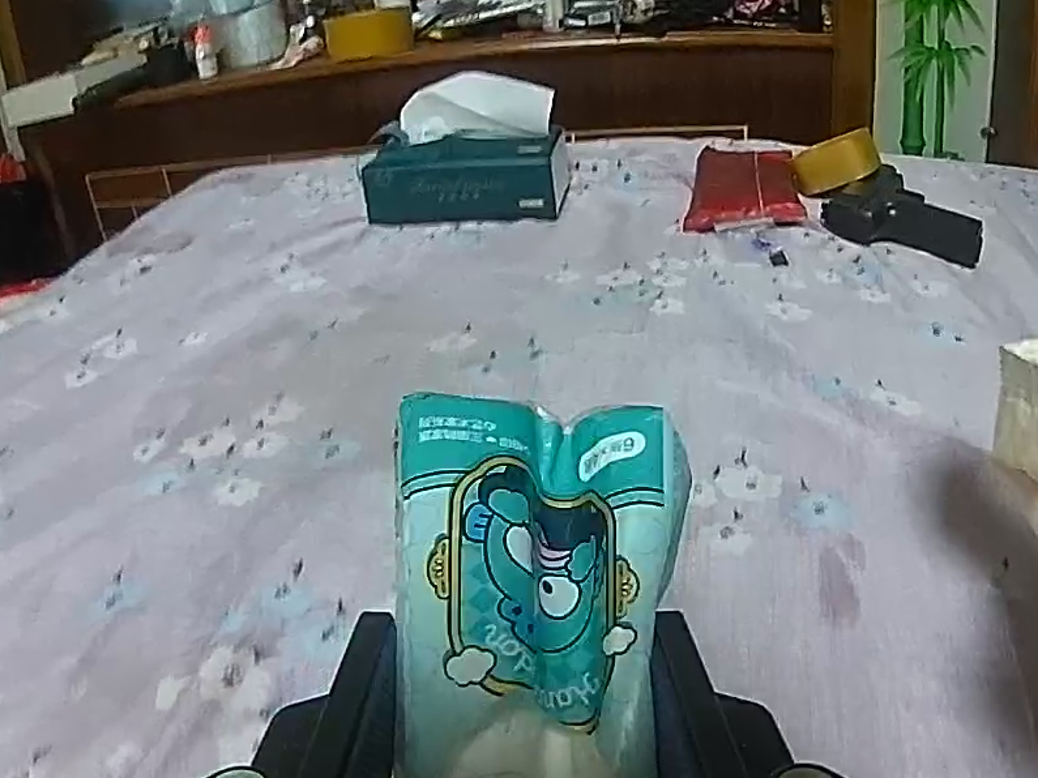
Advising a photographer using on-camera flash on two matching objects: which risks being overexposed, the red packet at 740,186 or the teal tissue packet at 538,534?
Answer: the teal tissue packet
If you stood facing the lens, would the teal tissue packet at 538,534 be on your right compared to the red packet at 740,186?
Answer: yes
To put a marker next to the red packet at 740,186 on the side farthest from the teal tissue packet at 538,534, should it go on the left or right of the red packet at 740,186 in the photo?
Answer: right
